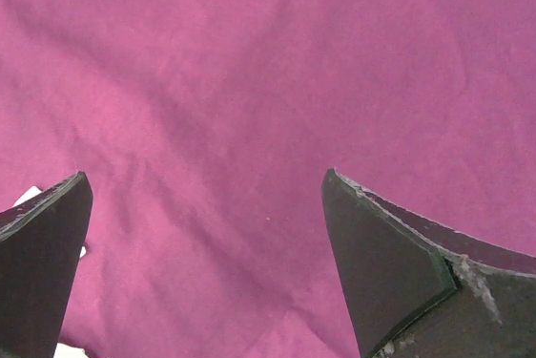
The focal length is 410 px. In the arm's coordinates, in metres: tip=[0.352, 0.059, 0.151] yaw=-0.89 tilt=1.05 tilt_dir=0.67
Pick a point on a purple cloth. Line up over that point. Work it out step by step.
Purple cloth: pixel (198, 52)
Spot straight below the gripper: (203, 192)
Offset right in the picture ≈ -0.003 m
Offset up in the picture ≈ 0.101 m
Picture right, in the arm's axes = (cos(yaw), sin(yaw)) = (cos(-0.89), sin(-0.89)) = (0.629, -0.777)
Picture up, in the arm's axes = (-sin(yaw), cos(yaw)) = (0.777, 0.629)
Move = offset right × picture right + offset up × picture up = -0.003 × (0.629, -0.777) + 0.101 × (0.777, 0.629) = (0.077, 0.066) m
New position = tip + move = (0.352, 0.059) + (0.077, 0.066) = (0.429, 0.125) m
Length of the move = √(0.077² + 0.066²) = 0.101 m
Lined up before moving (within 0.02 m)? 0.101 ≥ 0.02, so no
